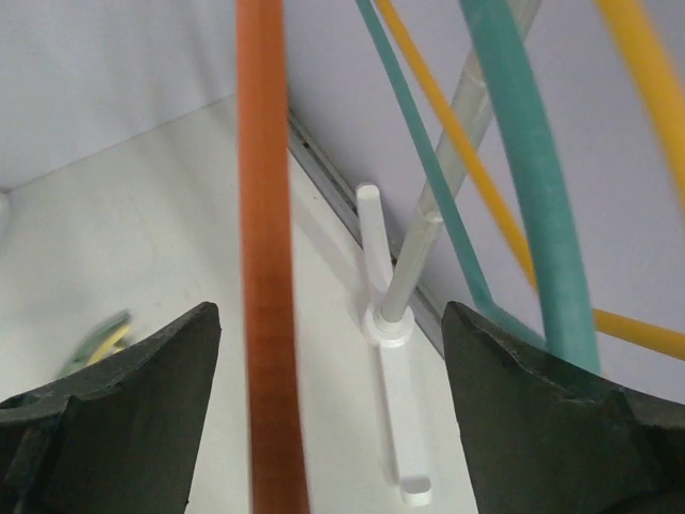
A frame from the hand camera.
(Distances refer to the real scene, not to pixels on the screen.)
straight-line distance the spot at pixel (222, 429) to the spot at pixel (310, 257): 22.3 cm
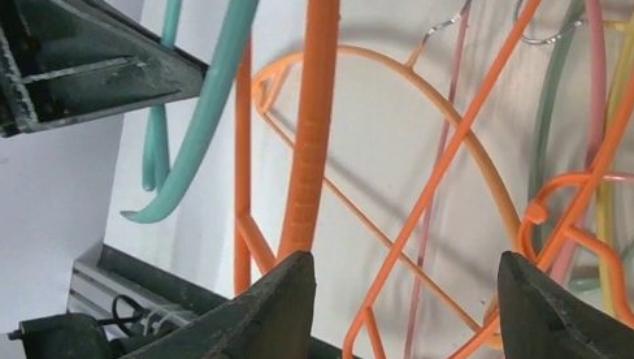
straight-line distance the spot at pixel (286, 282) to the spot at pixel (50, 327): 48.2 cm
